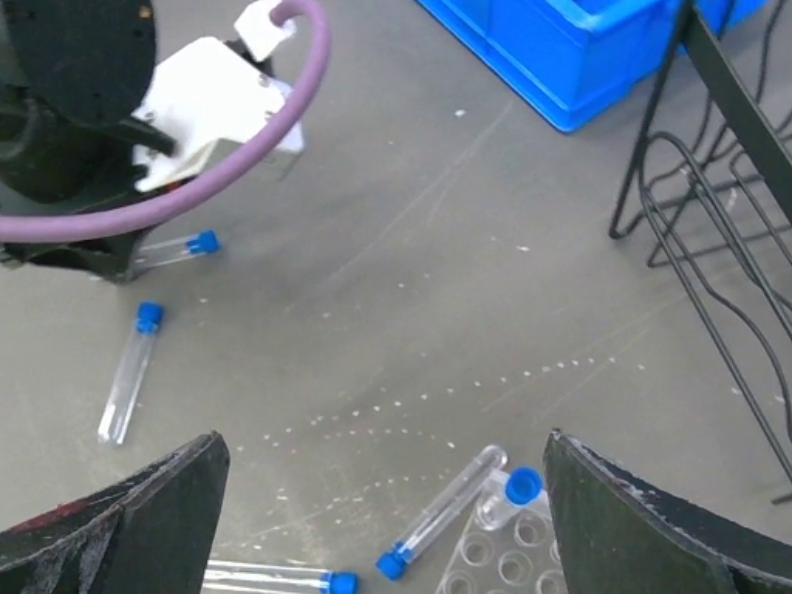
Prompt: Which way should the gripper drift, left or right, to steer clear of the rack located at (743, 187)?
A) right
B) left
Response: B)

Prompt: Shifting the gripper to the camera's left: is that moving closer to the blue cap located at (522, 489)?
A) yes
B) no
Response: B)

Prompt: To get the blue cap located at (522, 489) more centred, should the arm rotate the camera a bit left?
A) yes
B) no
Response: B)

